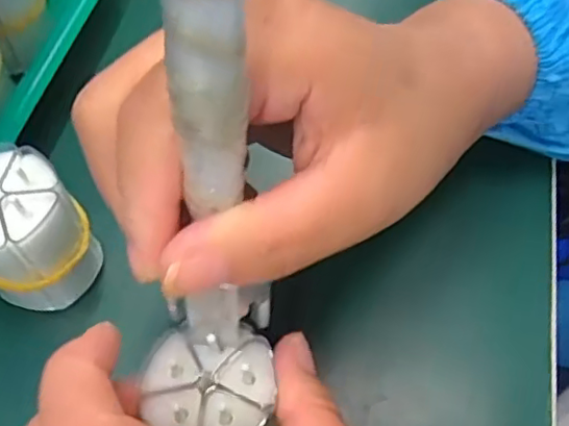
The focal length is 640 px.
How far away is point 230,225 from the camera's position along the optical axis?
155mm

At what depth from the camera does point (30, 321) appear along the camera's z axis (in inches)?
9.61

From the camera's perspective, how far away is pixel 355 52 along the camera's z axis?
0.531ft

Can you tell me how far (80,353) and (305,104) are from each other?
0.08m

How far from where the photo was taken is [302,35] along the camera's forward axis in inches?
6.03

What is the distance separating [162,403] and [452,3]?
0.17m

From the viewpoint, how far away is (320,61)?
0.15 metres

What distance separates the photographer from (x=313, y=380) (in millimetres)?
188

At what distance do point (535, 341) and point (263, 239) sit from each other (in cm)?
18.0

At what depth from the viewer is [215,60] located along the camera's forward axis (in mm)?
126

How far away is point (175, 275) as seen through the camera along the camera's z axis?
0.508ft

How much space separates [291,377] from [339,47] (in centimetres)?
9.5

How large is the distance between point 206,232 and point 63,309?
118 mm

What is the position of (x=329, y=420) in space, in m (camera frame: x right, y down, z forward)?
(0.013, 0.058, 0.179)

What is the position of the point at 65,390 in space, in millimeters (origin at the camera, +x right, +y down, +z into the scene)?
(-50, 41, 150)

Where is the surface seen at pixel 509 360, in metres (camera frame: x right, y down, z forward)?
(0.101, 0.066, 0.280)

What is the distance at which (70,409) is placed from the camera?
0.14 meters

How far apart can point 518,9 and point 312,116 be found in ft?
0.36
